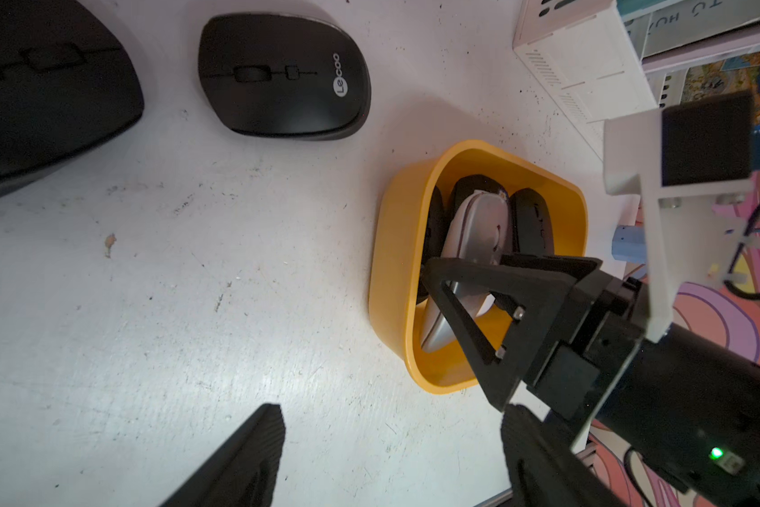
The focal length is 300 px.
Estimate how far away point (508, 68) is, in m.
0.308
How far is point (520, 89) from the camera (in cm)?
32.4
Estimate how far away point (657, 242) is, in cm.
12.7
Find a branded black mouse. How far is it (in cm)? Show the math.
Location: (282, 72)
Endpoints: (198, 70), (369, 82)
Span in the image = √((369 - 198)² + (82 - 70)²) = 171 px
True span ≈ 9.0 cm
Depth = focal length · true span / span in the image = 300 · 9.0 / 171 = 15.8 cm
